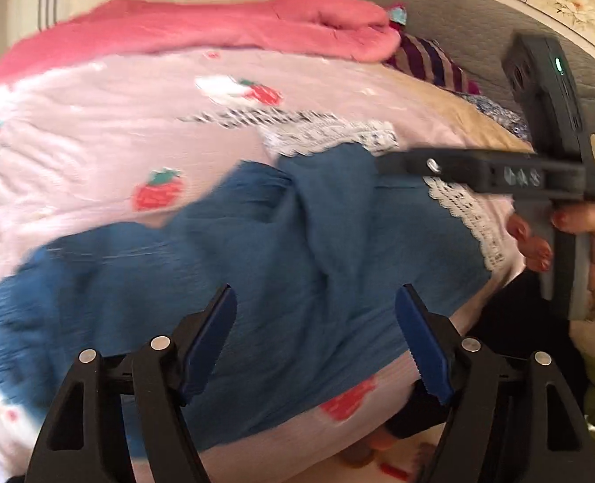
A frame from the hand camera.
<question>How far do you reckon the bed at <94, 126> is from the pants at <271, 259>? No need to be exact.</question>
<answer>14 in</answer>
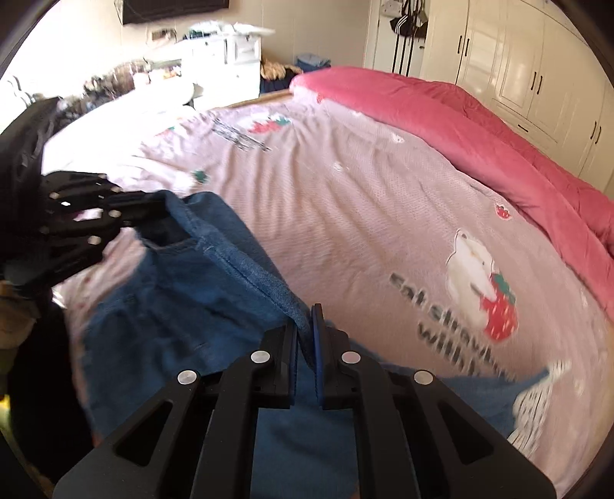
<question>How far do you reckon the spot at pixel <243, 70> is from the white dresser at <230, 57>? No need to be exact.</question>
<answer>6 in</answer>
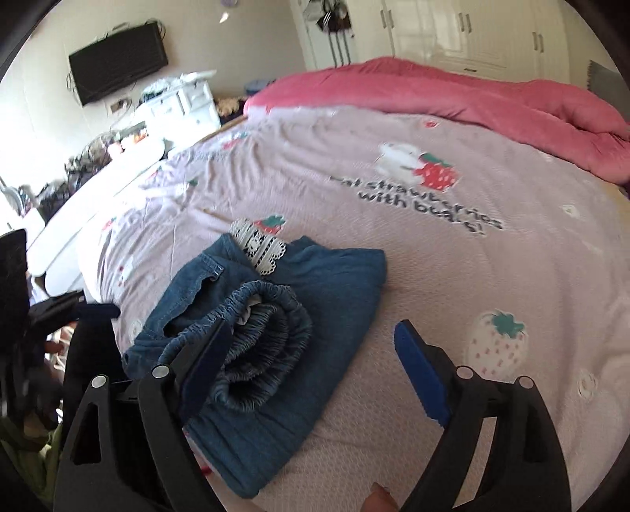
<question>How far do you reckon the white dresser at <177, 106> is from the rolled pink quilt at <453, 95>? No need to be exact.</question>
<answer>66 in</answer>
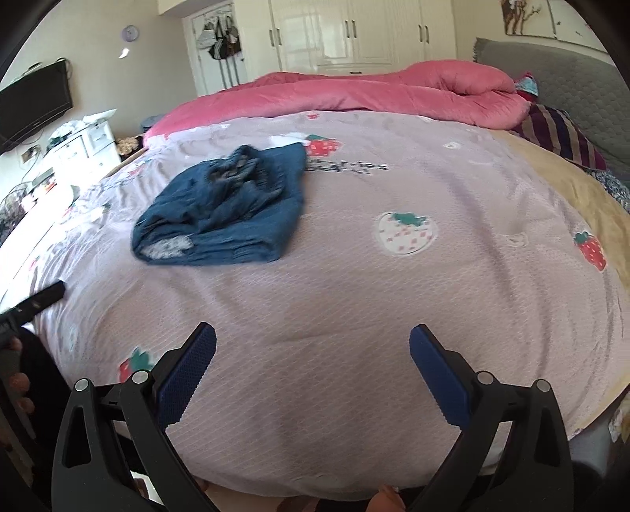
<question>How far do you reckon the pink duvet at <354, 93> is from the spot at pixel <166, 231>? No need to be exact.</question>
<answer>26 in</answer>
